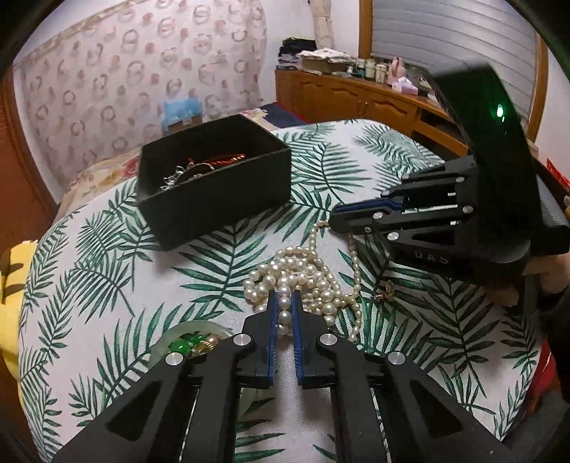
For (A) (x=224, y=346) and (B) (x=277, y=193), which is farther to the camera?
(B) (x=277, y=193)

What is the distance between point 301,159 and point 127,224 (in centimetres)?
22.0

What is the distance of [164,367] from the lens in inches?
2.32

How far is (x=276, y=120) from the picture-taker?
1128 millimetres

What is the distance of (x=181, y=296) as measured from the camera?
144mm

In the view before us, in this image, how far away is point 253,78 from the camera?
164.4 centimetres

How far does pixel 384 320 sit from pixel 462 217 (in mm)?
84

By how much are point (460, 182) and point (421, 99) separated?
1.343 m

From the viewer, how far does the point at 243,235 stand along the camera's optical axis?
7.14 inches

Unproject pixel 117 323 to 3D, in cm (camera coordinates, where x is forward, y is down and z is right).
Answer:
(12.6, 6.3, -13.1)

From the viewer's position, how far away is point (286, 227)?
0.613 feet

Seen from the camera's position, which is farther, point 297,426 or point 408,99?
point 408,99

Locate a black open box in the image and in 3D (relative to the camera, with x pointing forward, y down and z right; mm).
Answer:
(214, 178), at (148, -46, -51)

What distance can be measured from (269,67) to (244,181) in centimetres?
227.0

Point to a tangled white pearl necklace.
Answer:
(303, 274)

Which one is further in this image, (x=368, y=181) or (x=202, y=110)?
(x=202, y=110)

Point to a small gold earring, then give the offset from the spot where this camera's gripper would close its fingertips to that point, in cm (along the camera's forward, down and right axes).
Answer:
[387,290], offset (1.3, 0.0, 7.4)

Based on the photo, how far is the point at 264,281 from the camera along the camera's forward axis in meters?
0.144

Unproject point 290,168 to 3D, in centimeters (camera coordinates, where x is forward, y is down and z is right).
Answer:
(17.8, -6.2, 0.4)

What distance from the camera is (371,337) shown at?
4.89 inches

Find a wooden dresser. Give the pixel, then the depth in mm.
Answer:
(356, 96), 1182 mm
